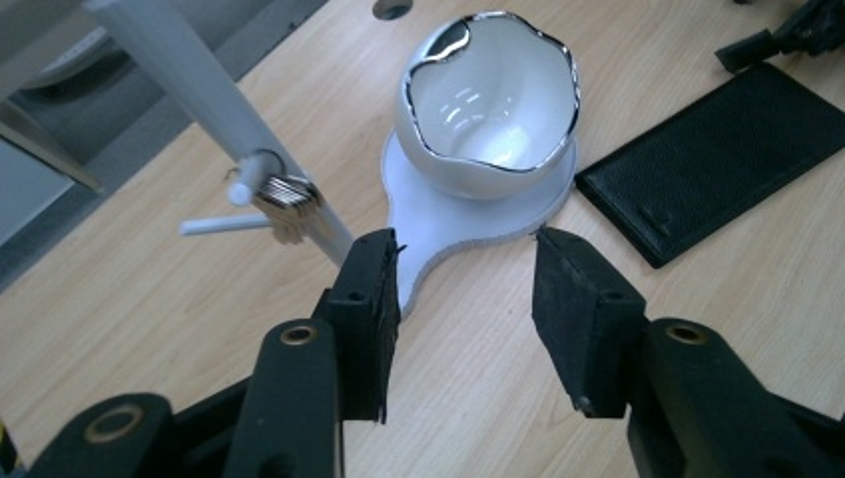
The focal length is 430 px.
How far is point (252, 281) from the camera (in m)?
0.372
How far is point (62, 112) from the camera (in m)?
1.510
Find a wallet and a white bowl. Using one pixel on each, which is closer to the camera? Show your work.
Wallet: at (708, 164), depth ≈ 32.5 cm
White bowl: at (489, 100), depth ≈ 37.2 cm
Comparison: 32.5 < 37.2
Answer: wallet
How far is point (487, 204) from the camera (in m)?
0.349
